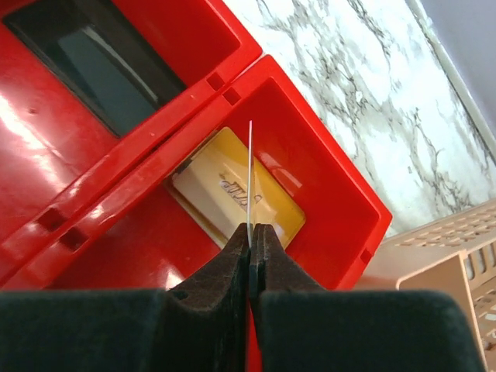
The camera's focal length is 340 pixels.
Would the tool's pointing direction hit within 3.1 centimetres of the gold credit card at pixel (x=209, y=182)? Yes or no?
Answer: no
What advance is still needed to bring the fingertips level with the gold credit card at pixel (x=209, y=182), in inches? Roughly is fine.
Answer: 2 inches
